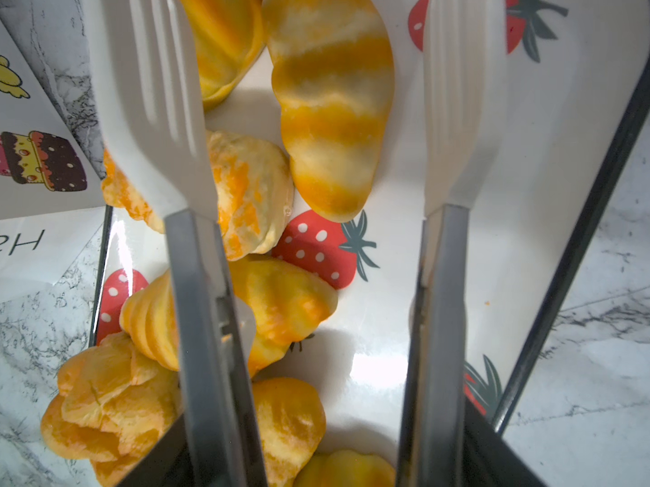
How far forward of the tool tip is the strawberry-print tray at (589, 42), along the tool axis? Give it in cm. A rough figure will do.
8 cm

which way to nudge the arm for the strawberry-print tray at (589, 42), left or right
Right

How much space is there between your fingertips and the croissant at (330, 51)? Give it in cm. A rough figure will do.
12 cm

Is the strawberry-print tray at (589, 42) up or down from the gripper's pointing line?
Up

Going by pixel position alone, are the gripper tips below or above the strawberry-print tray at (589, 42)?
Below

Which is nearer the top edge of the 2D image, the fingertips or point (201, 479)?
The fingertips

